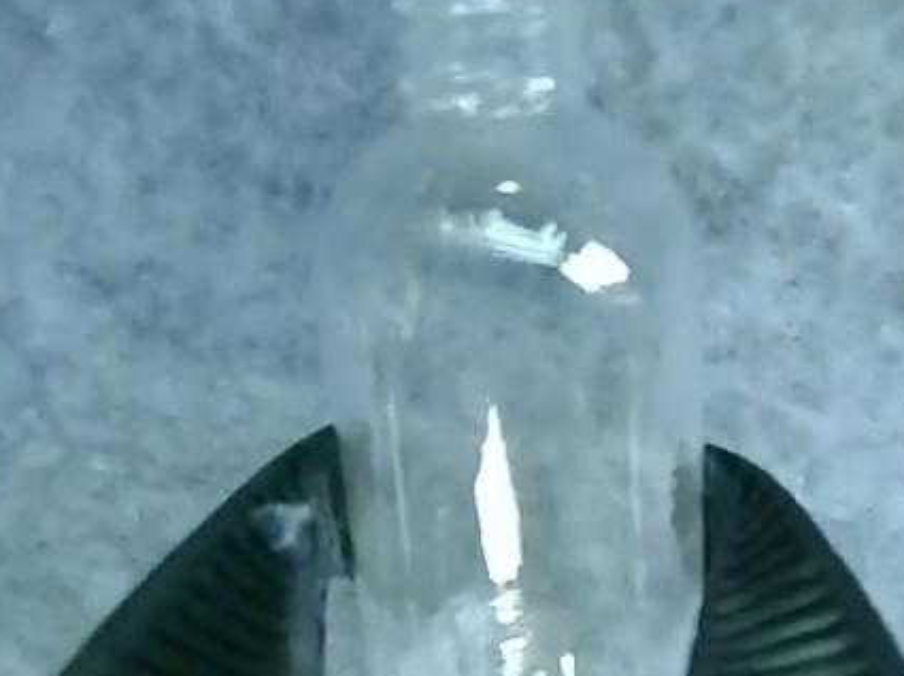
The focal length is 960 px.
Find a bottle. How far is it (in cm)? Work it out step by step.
Position in the image: (511, 281)
Edge pixels: (327, 383), (695, 370)
Span in pixels = sqrt((695 - 327)^2 + (383 - 370)^2) = 368 px
Actual span: about 4.8 cm
Depth = focal length * actual span / span in pixels = 960 * 4.8 / 368 = 12.5 cm
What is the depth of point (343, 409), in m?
0.12
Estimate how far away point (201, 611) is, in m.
0.09
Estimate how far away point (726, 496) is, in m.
0.11
